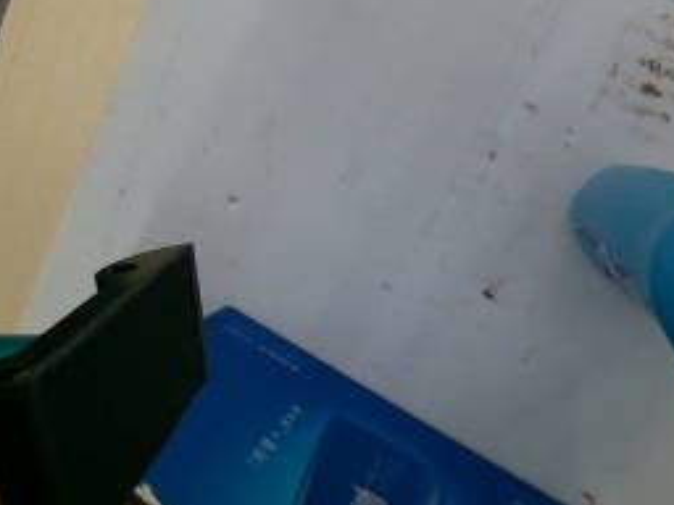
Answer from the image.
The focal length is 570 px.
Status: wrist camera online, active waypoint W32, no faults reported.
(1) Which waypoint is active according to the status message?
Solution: W32
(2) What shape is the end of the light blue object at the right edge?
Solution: Rounded, like a dome
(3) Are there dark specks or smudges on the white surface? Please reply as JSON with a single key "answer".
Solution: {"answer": "yes"}
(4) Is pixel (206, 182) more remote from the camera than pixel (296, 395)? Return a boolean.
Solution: True
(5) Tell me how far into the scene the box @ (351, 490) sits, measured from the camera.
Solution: 0.245m
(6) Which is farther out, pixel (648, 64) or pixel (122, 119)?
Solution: Pixel (122, 119)
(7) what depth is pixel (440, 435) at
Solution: 0.327m
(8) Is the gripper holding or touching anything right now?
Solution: The gripper doesn't appear to be holding anything.
